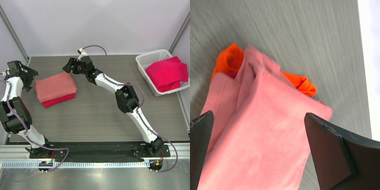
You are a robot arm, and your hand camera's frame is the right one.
Check the distance from my fingertips to the red t-shirt at column 267, row 115. (in cm) A rough figure will do. Tell me briefly.
Estimated at 8 centimetres.
sideways offset the pink t-shirt at column 267, row 131 vs gripper
(in cm) A rough figure will do. Tell me briefly.
From here, 1 centimetre to the right.
If we only count the gripper's forward direction, how far is the pink t-shirt at column 267, row 131 from the fingertips in cm? A rough figure will do. Tell me briefly.
Estimated 3 centimetres.
